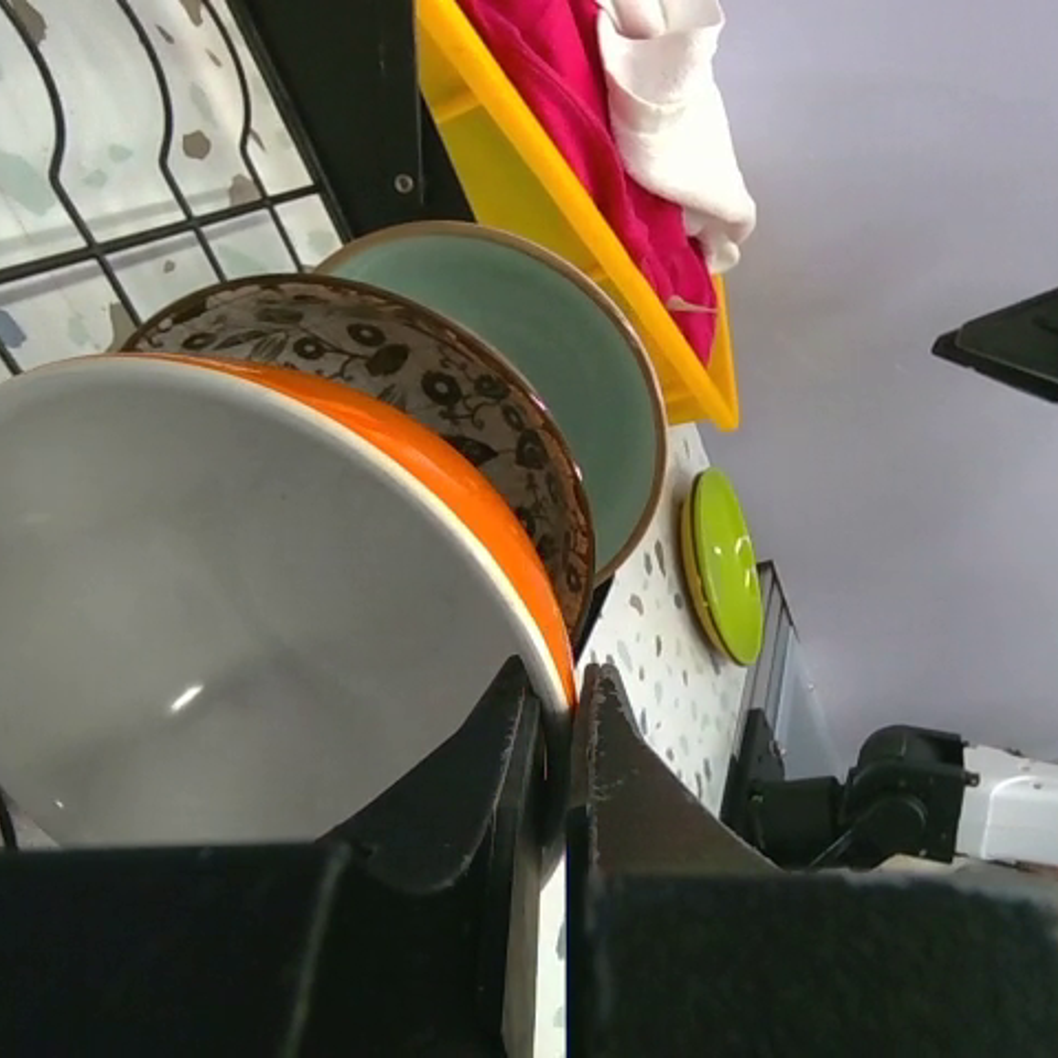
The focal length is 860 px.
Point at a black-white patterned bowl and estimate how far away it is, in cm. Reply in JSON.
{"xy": [349, 331], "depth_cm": 19.6}
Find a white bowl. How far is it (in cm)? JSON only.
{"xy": [203, 622], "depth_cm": 16.4}
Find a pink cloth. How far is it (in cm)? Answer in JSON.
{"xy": [541, 42], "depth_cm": 38.7}
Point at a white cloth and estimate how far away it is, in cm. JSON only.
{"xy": [657, 42], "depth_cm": 42.3}
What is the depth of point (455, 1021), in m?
0.056
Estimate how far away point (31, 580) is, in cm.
14.5
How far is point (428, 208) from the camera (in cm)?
28.1
